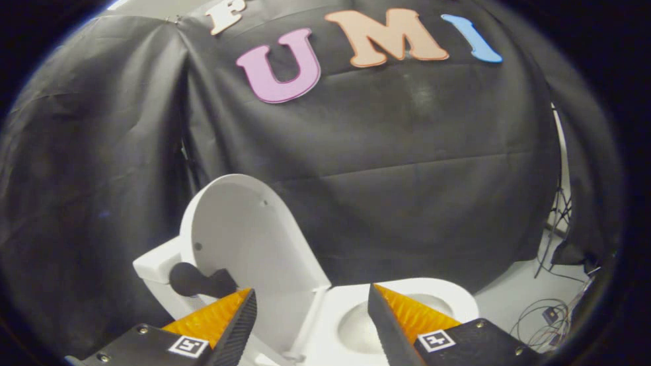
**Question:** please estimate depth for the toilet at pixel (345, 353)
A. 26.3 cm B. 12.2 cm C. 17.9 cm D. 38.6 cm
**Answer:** A

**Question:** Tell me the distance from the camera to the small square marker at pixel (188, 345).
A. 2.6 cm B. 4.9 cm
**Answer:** B

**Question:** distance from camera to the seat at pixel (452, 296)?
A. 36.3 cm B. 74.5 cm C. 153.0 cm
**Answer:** A

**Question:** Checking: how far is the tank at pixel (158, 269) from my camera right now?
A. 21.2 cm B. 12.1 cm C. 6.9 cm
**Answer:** A

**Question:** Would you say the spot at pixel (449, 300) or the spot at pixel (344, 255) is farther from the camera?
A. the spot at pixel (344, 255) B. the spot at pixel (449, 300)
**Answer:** A

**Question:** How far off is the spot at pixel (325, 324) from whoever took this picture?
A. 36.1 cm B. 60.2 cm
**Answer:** A

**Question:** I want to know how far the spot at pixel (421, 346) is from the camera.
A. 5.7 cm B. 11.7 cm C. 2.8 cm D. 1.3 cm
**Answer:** A

